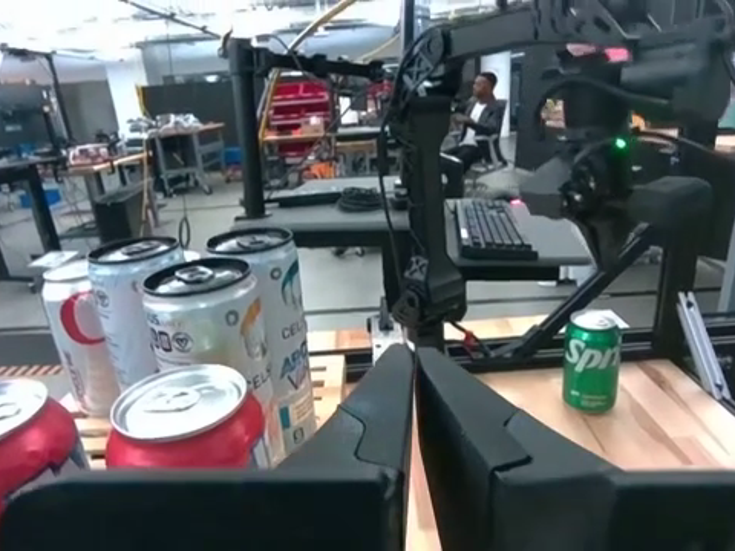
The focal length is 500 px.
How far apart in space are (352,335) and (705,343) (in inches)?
20.58

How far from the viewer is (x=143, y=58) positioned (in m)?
4.827

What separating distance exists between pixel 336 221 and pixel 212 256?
32.59 inches

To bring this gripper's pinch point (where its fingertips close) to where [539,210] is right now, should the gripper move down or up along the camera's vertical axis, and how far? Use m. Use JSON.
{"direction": "up", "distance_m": 0.081}

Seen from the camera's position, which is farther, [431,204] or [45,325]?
[45,325]

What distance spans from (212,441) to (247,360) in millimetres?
66

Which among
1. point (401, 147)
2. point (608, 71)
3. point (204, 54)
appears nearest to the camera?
point (608, 71)

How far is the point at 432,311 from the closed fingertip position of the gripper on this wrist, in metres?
0.603

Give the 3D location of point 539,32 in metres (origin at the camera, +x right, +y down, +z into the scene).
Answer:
(0.164, -0.230, 0.470)

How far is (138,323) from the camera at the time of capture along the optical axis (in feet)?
0.960

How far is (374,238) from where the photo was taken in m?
1.070

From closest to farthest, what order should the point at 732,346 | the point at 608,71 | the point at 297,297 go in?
the point at 297,297 → the point at 608,71 → the point at 732,346

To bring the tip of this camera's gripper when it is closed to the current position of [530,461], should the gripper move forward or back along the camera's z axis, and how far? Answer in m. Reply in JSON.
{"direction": "back", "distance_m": 0.051}

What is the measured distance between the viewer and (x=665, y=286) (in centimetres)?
70.3

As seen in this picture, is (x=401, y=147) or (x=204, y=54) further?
(x=204, y=54)

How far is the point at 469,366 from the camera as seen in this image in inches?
29.10

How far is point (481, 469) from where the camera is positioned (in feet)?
0.203

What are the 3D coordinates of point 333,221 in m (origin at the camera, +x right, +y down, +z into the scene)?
(-0.076, -0.121, 1.108)

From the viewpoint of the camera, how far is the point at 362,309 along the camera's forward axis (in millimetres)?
2885

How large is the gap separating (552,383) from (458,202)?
0.770m

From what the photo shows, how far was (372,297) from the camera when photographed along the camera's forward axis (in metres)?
3.044

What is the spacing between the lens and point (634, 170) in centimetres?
47.0

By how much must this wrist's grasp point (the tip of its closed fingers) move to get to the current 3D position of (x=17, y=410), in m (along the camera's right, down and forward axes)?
(-0.155, 0.036, 0.093)

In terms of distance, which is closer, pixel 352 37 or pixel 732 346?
pixel 732 346

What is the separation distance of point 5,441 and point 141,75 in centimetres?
542.4

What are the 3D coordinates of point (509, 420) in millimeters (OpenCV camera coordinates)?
(20, 21, 70)

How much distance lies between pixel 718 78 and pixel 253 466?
435 millimetres
